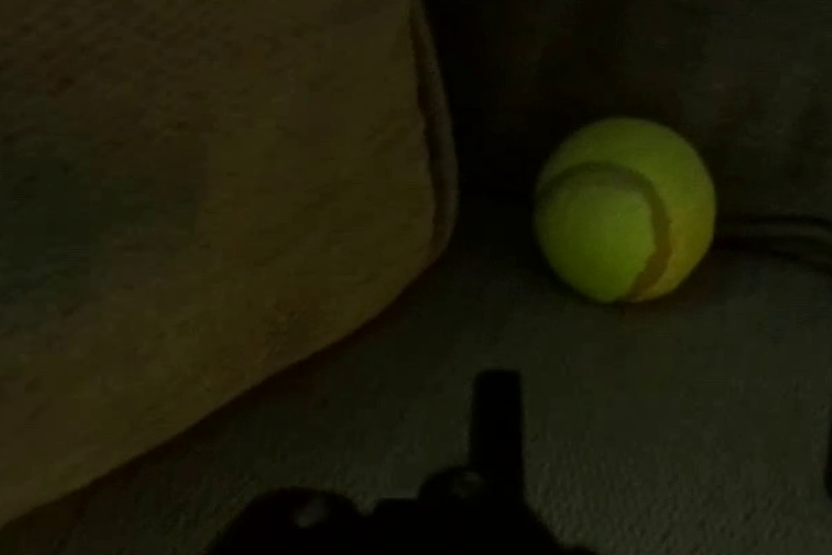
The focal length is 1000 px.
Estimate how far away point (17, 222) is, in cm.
18.4
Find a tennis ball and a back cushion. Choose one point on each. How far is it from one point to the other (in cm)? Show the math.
Tennis ball: at (626, 209), depth ≈ 32.9 cm
Back cushion: at (60, 172), depth ≈ 18.5 cm
Difference across the image ≈ 12.4 cm
Depth difference = 32.9 - 18.5 = 14.4 cm
Distance = √(difference across the image² + depth difference²) = √(12.4² + 14.4²) = 19.0 cm
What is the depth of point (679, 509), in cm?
28.6
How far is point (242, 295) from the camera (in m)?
0.249
